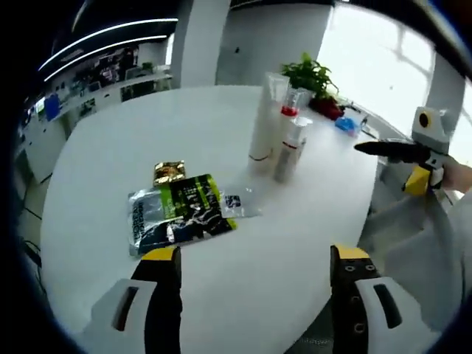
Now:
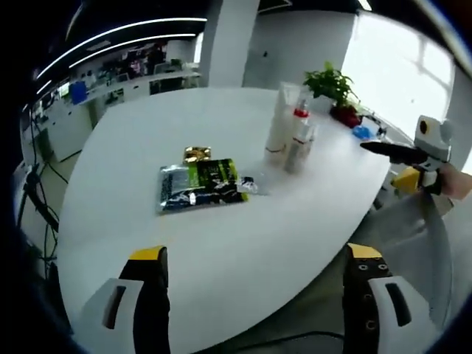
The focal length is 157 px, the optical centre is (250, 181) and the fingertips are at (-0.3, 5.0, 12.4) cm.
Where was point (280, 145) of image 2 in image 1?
[267, 151]
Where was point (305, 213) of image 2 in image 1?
[304, 231]
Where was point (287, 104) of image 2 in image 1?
[273, 101]
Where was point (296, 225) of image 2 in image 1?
[296, 248]
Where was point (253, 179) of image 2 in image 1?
[239, 198]
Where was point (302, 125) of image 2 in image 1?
[292, 126]
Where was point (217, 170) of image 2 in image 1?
[194, 191]
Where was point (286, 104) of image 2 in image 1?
[272, 101]
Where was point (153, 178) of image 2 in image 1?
[122, 210]
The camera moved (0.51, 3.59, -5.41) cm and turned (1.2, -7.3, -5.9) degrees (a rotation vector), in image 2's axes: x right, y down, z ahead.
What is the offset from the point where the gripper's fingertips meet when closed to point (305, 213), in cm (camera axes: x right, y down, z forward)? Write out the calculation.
Same point in image 1: (304, 231)
Lens distortion: too large to triangulate
Estimated depth ≈ 26.8 cm
Right of the camera ≈ 9.9 cm
Down from the camera ≈ 5.8 cm
From the fingertips = (right, down, depth) - fingertips = (9.9, 5.8, 26.8) - (-0.3, 5.0, 12.4) = (10.2, 0.8, 14.4) cm
Would closing now pinch that exact spot? no
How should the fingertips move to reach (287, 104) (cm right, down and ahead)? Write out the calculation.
Same point in image 1: (273, 101)
Lens distortion: too large to triangulate
Estimated depth ≈ 26.7 cm
Right of the camera ≈ 6.9 cm
Down from the camera ≈ -14.8 cm
From the fingertips = (right, down, depth) - fingertips = (6.9, -14.8, 26.7) - (-0.3, 5.0, 12.4) = (7.2, -19.8, 14.3) cm
Would closing now pinch that exact spot? no
